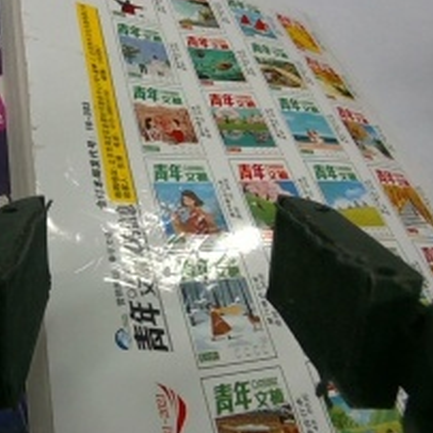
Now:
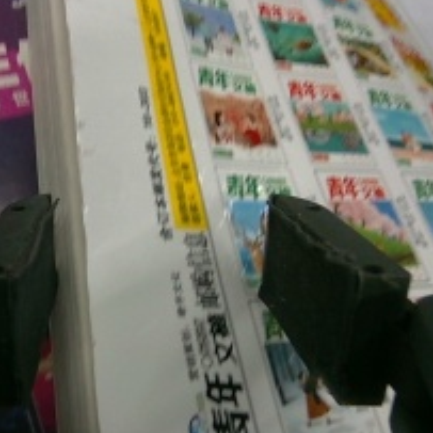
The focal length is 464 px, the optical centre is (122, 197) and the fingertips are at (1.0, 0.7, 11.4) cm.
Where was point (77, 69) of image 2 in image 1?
[32, 89]
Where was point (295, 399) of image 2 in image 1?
[203, 322]
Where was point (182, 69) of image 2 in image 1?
[119, 87]
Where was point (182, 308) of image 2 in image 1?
[113, 256]
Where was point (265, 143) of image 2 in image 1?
[187, 141]
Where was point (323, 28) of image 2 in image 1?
[242, 53]
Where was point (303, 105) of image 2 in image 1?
[222, 111]
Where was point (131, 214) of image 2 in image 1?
[73, 189]
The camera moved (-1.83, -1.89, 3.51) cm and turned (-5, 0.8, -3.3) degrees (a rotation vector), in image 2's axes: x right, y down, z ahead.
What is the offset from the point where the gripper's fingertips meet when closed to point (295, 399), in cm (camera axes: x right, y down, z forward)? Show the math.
Match in image 1: (203, 322)
Lens distortion: small
Corrected for the turn = (203, 322) rotated by (5, -0.8, 3.3) degrees = (189, 283)
Disparity in y = 283 - 399 = -116 px
Pixels from centre = 283 - 197 = 86 px
Depth = (focal length × move down - pixels from centre × move ahead) / disparity = (464 × (-1.89) - 86 × 3.51) / (-116) = (-876.96 - 301.86) / (-116) = -1178.82 / (-116) = 10.2 cm
Right of the camera = (x - centre x) × depth / focal length = (295 - 122) × 10.2 / 464 = 3.8 cm
Down from the camera = (y - centre y) × depth / focal length = (399 - 197) × 10.2 / 464 = 4.4 cm
From the fingertips = (right, down, depth) - fingertips = (3.8, 4.4, 10.2) - (1.0, 0.7, 11.4) = (2.8, 3.7, -1.2) cm
If I closed now, would that point be between the fingertips? no
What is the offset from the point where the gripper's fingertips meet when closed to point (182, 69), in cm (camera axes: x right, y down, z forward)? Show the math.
Match in image 1: (119, 87)
Lens distortion: small
Corrected for the turn = (119, 87) rotated by (5, -0.8, 3.3) degrees = (120, 43)
Disparity in x = 120 - 182 = -62 px
Pixels from centre = 120 - 122 = -2 px
Depth = (focal length × move right - pixels from centre × move ahead) / disparity = (464 × (-1.83) - (-2) × 3.51) / (-62) = (-849.12 - (-7.02)) / (-62) = -842.1 / (-62) = 13.6 cm
Right of the camera = (x - centre x) × depth / focal length = (182 - 122) × 13.6 / 464 = 1.8 cm
Down from the camera = (y - centre y) × depth / focal length = (69 - 197) × 13.6 / 464 = -3.8 cm
From the fingertips = (right, down, depth) - fingertips = (1.8, -3.8, 13.6) - (1.0, 0.7, 11.4) = (0.8, -4.5, 2.2) cm
If I closed now, would that point be between the fingertips? no
